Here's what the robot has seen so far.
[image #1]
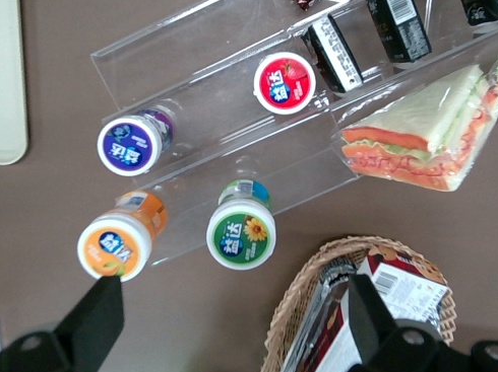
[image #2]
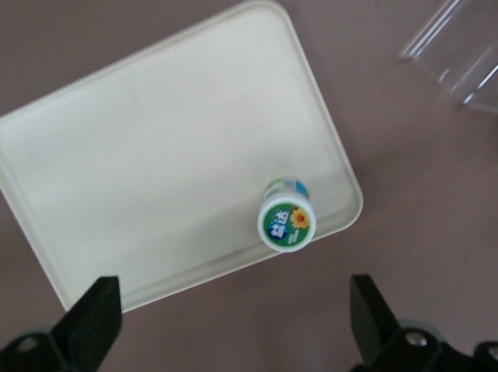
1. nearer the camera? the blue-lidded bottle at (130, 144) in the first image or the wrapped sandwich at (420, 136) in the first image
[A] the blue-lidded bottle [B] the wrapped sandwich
[B]
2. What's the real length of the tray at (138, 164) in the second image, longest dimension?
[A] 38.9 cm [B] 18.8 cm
[A]
